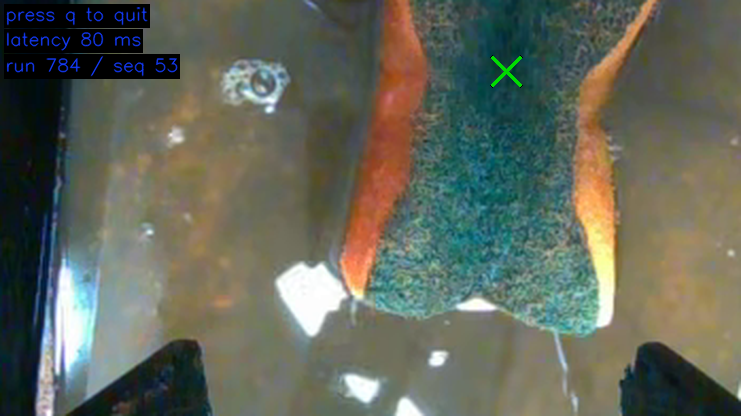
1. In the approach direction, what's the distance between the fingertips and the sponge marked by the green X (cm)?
3.7 cm
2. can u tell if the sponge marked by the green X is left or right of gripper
Right
